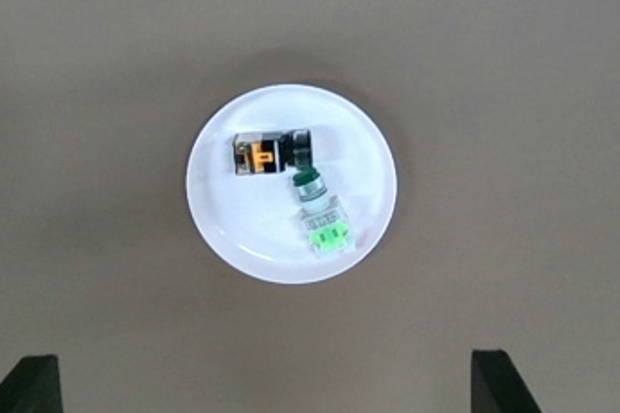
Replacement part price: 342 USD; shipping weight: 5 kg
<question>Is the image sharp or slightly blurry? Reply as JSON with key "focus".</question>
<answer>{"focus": "slightly blurry"}</answer>
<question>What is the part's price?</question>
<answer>The replacement part costs 342 USD.</answer>
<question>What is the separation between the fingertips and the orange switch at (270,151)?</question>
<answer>423 mm</answer>
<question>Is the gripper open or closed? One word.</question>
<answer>Open</answer>
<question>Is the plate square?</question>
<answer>No, it's round.</answer>
